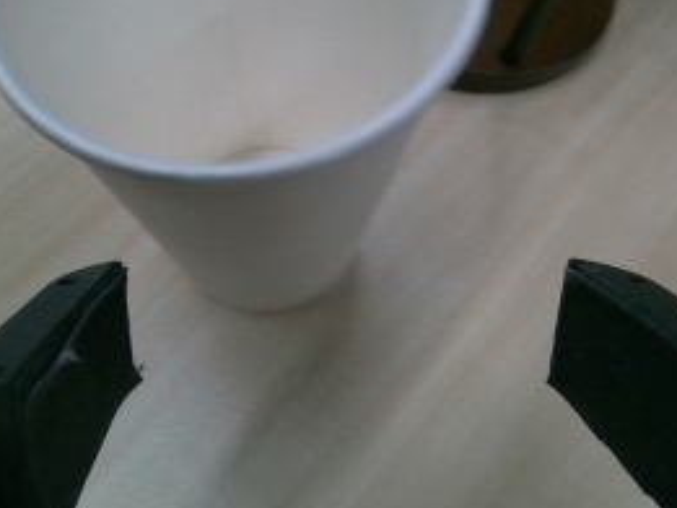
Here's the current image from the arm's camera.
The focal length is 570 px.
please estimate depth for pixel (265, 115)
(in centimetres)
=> about 19.1 cm
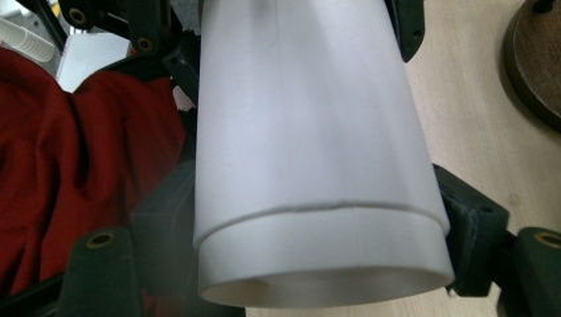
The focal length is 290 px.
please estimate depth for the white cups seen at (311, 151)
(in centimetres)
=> about 5.7 cm
